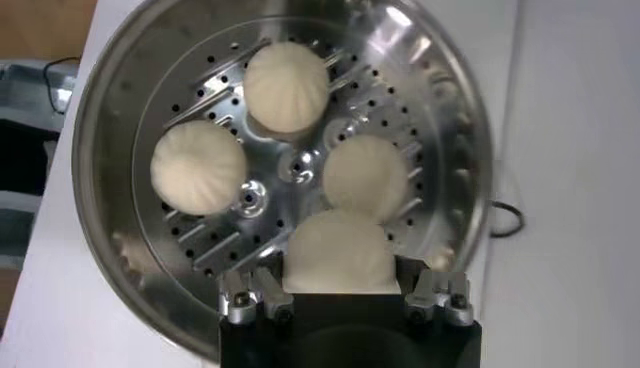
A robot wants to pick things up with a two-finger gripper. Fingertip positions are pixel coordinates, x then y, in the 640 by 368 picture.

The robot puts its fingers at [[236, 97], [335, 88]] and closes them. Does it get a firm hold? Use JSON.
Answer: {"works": true}

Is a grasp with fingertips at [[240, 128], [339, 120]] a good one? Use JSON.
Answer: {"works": false, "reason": "slips"}

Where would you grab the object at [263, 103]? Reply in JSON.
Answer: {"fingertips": [[234, 92], [337, 92]]}

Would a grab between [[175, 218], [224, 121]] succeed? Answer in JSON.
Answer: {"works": true}

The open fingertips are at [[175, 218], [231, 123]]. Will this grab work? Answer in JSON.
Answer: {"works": true}

